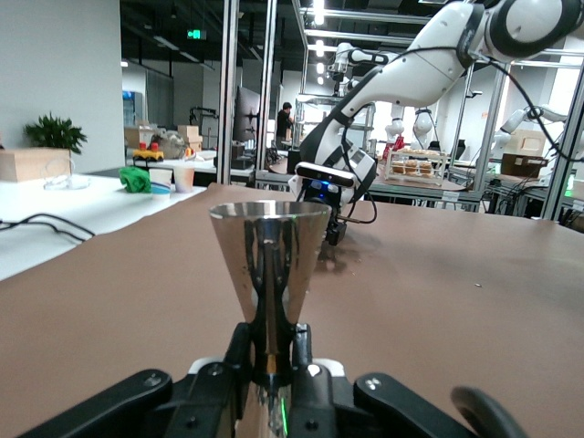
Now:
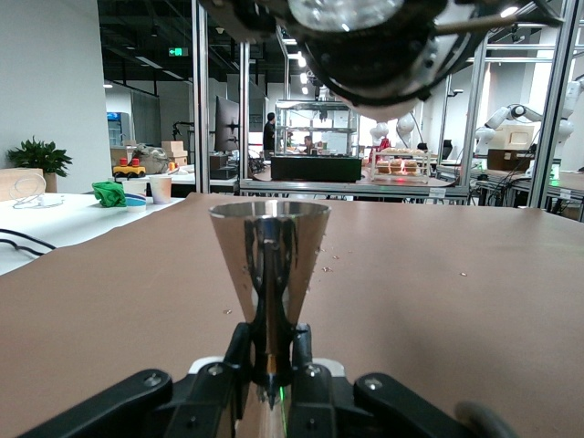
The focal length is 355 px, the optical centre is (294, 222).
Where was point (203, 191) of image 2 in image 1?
[224, 181]
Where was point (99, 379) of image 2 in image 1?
[159, 364]
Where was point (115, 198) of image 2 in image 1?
[140, 185]
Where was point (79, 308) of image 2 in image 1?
[128, 297]
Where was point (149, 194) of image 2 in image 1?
[172, 182]
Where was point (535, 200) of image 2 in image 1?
[549, 211]
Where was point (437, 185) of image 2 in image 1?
[451, 189]
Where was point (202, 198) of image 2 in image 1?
[222, 189]
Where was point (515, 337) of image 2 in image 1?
[526, 350]
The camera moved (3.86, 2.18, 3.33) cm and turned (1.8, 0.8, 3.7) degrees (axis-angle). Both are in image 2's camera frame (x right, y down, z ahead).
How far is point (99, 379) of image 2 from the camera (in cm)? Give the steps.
In image 1: (159, 364)
Lens distortion: small
Corrected for the turn = (159, 364) rotated by (-1.8, -0.8, -3.7) degrees = (161, 387)
Shift in x = 161 - 99 = 62 px
Pixels from centre = 161 - 294 = -133 px
Depth = (focal length * move right - pixels from centre * move ahead) / shift = (355 * 3.86 - (-133) * 3.33) / 62 = (1370.3 - (-442.89)) / 62 = 1813.19 / 62 = 29.2 cm
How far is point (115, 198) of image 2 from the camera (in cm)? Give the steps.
In image 1: (140, 185)
Lens distortion: small
Corrected for the turn = (140, 185) rotated by (-1.8, -0.8, -3.7) degrees = (133, 206)
Shift in x = 133 - 115 = 18 px
Pixels from centre = 133 - 294 = -161 px
Depth = (focal length * move right - pixels from centre * move ahead) / shift = (355 * 3.86 - (-161) * 3.33) / 18 = (1370.3 - (-536.13)) / 18 = 1906.43 / 18 = 105.9 cm
